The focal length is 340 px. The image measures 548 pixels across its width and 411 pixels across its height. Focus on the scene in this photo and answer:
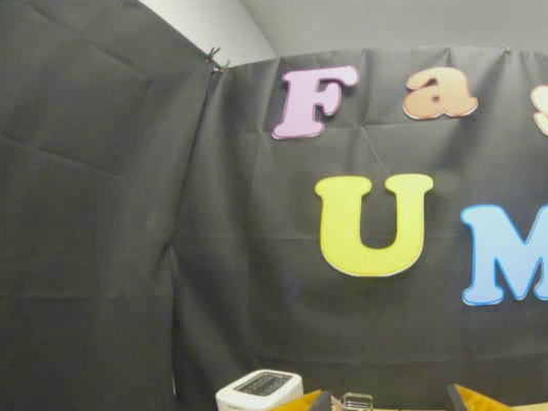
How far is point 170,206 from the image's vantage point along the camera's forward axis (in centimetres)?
69.9

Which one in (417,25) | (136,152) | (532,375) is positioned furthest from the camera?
(417,25)

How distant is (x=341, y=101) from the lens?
523 mm

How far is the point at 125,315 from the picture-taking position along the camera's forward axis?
0.599 meters

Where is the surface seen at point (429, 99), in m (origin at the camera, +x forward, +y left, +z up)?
(0.473, -0.241, 0.205)

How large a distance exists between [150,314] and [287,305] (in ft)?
1.038

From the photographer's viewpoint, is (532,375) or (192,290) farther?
(192,290)

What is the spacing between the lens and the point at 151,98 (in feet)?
2.021

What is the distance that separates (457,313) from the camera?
440 millimetres

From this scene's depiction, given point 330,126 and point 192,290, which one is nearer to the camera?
point 330,126

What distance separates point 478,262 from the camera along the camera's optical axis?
44.1cm

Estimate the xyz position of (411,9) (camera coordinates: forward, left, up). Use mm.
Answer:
(796, -350, 704)

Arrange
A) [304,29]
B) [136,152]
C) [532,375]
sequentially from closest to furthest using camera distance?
[532,375], [136,152], [304,29]

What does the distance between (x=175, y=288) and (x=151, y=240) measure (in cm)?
12.6

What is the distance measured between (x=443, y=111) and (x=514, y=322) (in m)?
0.423

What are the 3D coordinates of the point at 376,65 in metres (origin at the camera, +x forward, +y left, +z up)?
(0.478, -0.147, 0.263)

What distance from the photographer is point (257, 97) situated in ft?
1.856

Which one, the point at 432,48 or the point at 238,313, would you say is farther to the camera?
the point at 238,313

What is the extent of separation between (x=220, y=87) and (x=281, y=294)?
0.438 metres

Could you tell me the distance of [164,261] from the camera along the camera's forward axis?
0.691 m

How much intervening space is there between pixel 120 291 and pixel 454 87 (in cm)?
74.7

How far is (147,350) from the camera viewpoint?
23.89 inches

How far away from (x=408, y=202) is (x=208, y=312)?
0.453 meters
